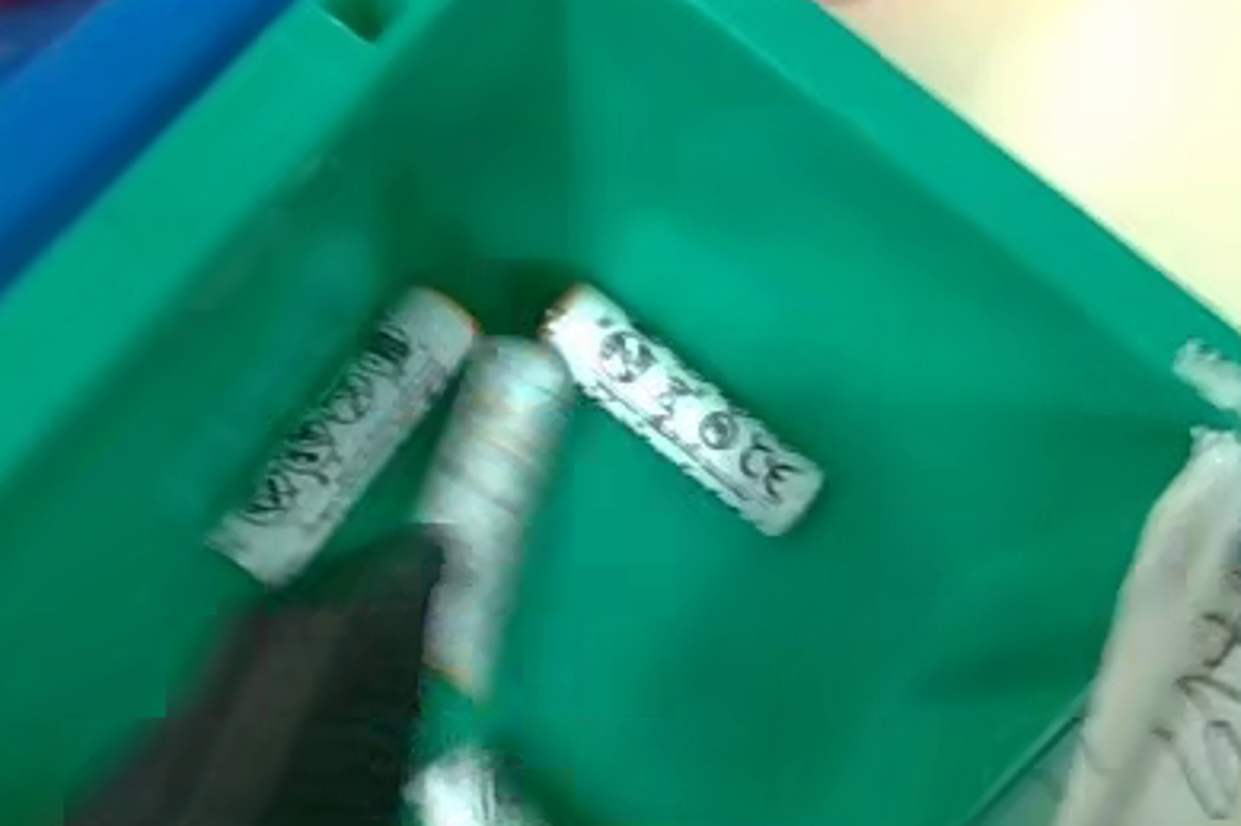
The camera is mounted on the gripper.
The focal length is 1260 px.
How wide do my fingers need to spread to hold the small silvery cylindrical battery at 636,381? 0.013m
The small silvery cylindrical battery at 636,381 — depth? 0.192m
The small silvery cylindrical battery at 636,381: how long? 0.049m
